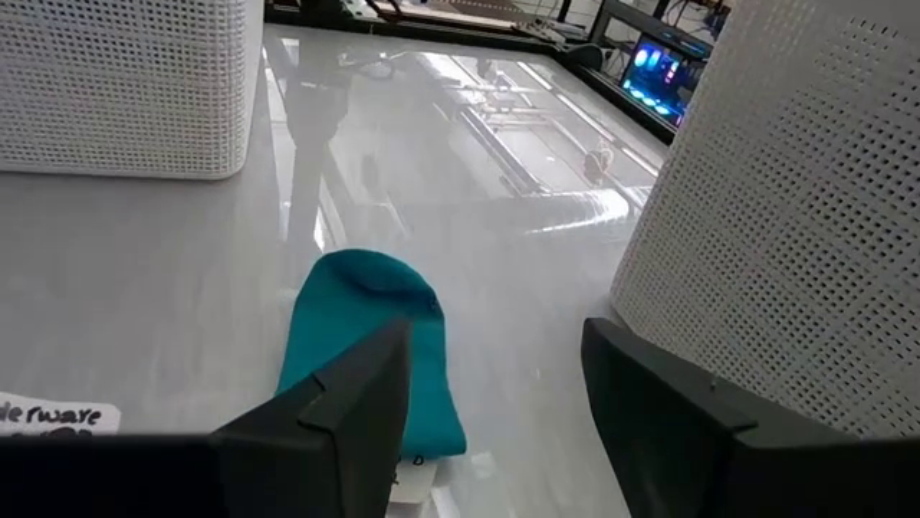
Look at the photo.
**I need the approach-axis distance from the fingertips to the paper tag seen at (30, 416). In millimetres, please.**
54

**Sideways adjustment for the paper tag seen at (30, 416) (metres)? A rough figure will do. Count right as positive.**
-0.18

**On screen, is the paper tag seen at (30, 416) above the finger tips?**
no

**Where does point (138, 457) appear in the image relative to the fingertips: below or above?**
below

